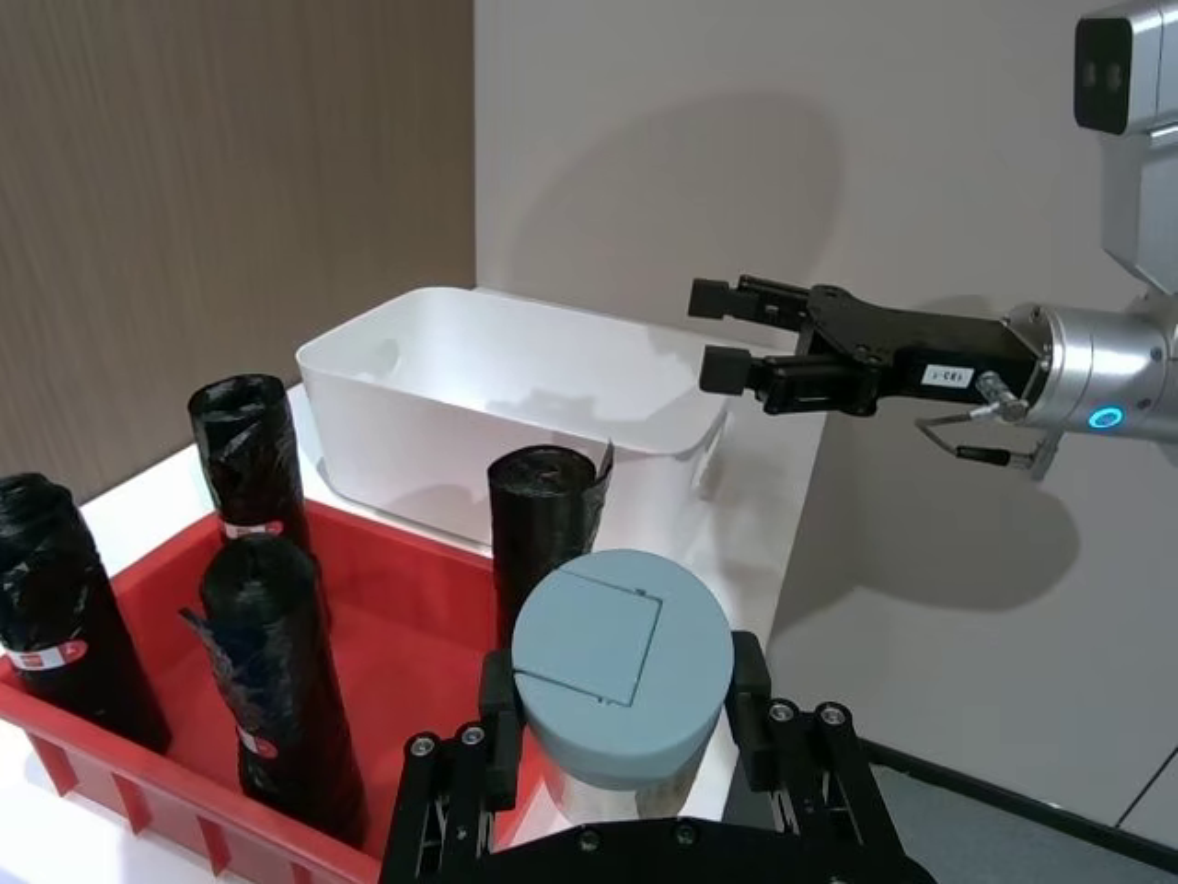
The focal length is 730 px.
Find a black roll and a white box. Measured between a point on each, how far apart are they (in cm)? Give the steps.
Black roll: pixel (264, 634), depth ≈ 24.2 cm
White box: pixel (438, 382), depth ≈ 68.9 cm
Offset in the image plane ≈ 12.1 cm
Depth offset = 68.9 - 24.2 = 44.7 cm
Total distance = √(offset in the image plane² + depth offset²) = √(12.1² + 44.7²) = 46.3 cm
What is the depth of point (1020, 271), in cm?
77.3
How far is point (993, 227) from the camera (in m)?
0.764
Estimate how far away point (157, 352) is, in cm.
57.3
